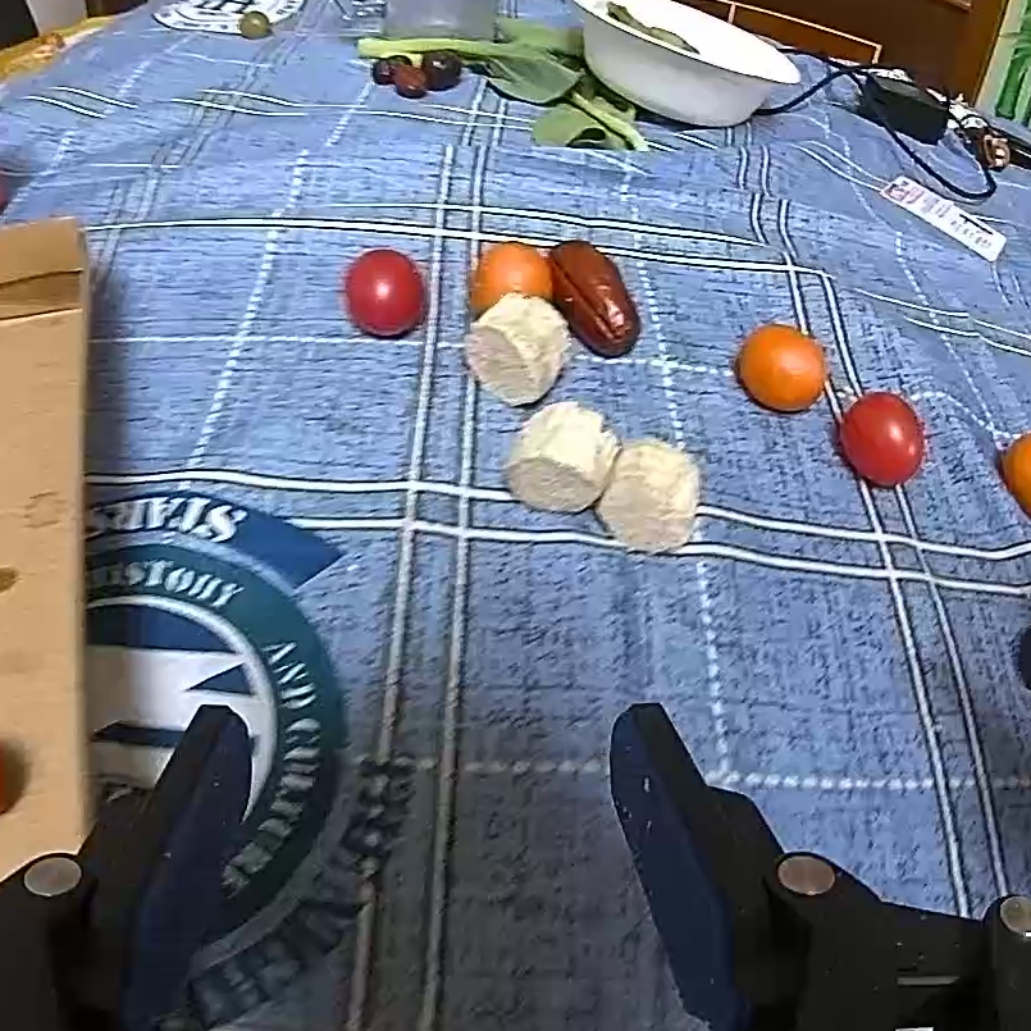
Consider the white bowl seen at <726, 73>. Is the pale round slice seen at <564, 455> to its right or its left in the image? Return JSON.
Answer: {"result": "left"}
Considering the gripper fingers open to 6 cm, is the pale round slice too wide to fit between them? Return JSON.
Answer: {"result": false}
Which vertical direction in the frame gets the pale round slice over to the white bowl seen at <726, 73>? Return JSON.
Answer: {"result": "up"}
hey, quick one: if someone slid the white bowl seen at <726, 73> over to the pale round slice, would it be getting closer to the camera or farther from it? Return JSON.
Answer: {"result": "closer"}
